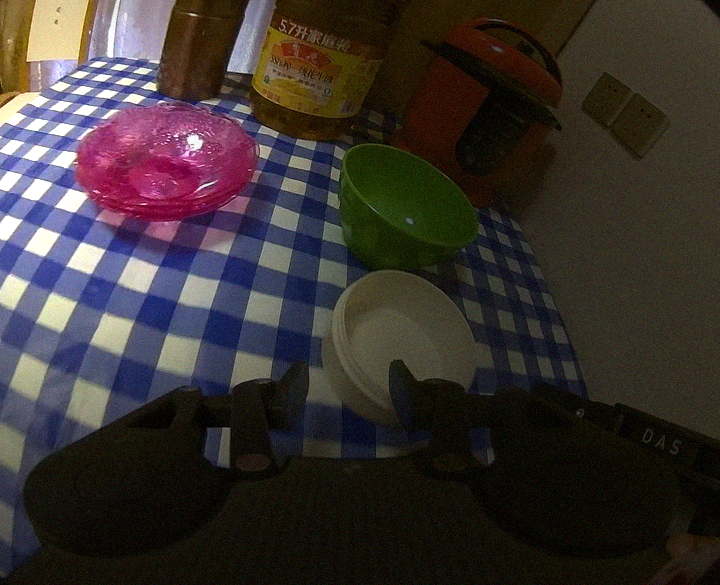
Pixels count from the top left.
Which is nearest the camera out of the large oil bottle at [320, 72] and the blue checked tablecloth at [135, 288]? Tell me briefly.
The blue checked tablecloth is closer to the camera.
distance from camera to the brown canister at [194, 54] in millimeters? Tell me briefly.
It's about 355 mm away.
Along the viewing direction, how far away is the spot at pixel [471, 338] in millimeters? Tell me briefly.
Looks like 254 mm.
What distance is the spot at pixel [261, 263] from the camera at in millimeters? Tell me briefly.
Approximately 285 mm.
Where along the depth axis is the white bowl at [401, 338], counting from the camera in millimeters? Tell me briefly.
294 mm, roughly.
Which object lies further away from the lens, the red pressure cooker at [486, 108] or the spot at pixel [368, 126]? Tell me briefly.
The spot at pixel [368, 126].
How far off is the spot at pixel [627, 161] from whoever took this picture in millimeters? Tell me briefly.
Somewhere near 341 mm.
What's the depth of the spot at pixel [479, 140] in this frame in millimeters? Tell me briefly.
Its depth is about 398 mm.
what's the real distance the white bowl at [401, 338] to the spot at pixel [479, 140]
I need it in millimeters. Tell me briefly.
Approximately 292 mm.
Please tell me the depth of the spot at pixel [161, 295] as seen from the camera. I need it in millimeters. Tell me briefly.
It's about 230 mm away.
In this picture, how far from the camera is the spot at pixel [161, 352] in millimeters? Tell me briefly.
205 mm.
